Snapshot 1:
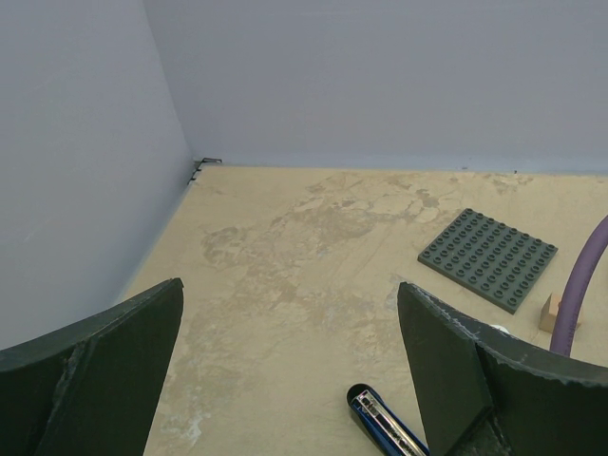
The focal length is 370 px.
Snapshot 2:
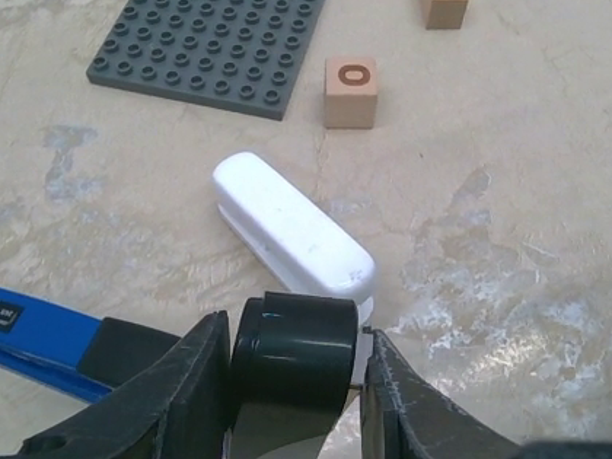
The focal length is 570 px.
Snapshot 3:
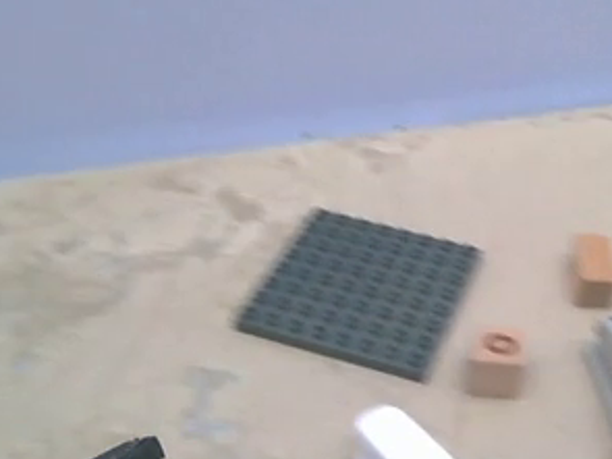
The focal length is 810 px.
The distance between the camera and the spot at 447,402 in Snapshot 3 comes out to 46.5 cm.
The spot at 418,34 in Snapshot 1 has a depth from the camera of 52.8 cm.
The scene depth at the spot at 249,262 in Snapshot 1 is 50.3 cm.
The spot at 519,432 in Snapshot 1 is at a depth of 6.6 cm.
